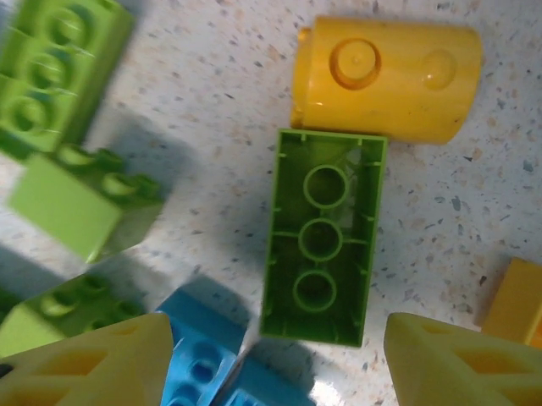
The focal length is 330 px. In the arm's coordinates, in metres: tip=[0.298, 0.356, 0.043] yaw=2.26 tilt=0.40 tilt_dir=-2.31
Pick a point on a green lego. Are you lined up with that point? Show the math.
Green lego: pixel (330, 172)
Where the gripper would land: (279, 311)
Gap right in the image ≈ 0.017 m
Gap up in the image ≈ 0.044 m
Image right, in the arm's axes = (cos(yaw), sin(yaw)) = (cos(2.26), sin(2.26)) = (-0.636, 0.772)
Image up, in the arm's axes = (-sin(yaw), cos(yaw)) = (-0.772, -0.636)
Move = gap right * image right + gap up * image up = 0.017 * (-0.636, 0.772) + 0.044 * (-0.772, -0.636) = (-0.045, -0.015) m
Target = tip + move = (0.298, 0.356) + (-0.045, -0.015) = (0.253, 0.341) m
Distance to move = sqrt((-0.045)^2 + (-0.015)^2) = 0.047 m
Lined up (within 0.02 m)? 0.047 >= 0.02, so no
